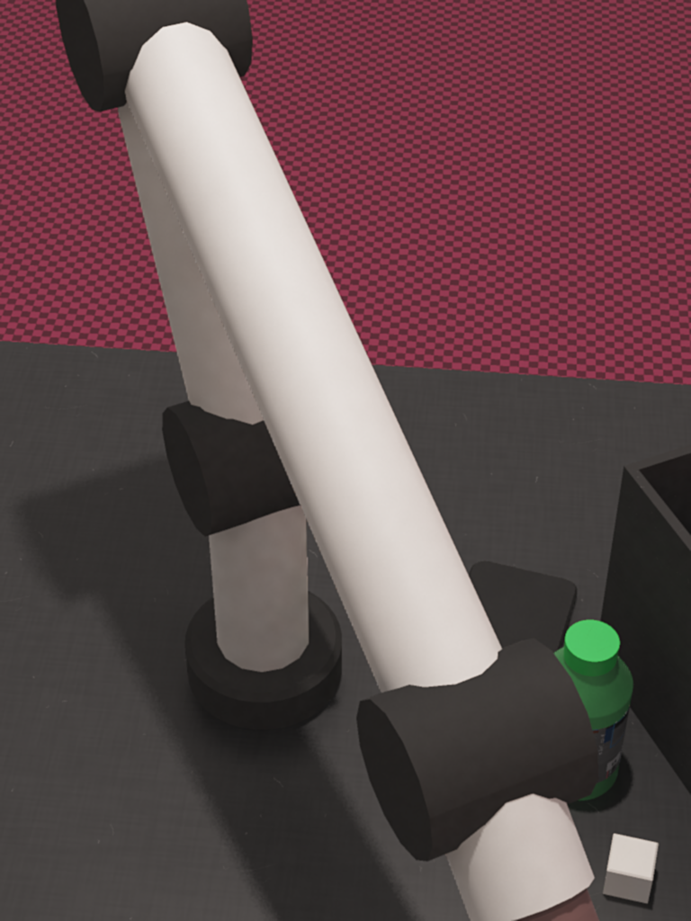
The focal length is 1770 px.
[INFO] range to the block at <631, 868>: 39 in.
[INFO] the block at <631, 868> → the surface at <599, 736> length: 3 in.
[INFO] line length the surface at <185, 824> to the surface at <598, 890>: 10 in.
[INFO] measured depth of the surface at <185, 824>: 41 in.
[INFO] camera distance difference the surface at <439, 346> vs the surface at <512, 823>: 75 in.
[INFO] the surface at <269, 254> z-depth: 33 in.
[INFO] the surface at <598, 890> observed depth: 40 in.
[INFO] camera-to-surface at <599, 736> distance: 40 in.
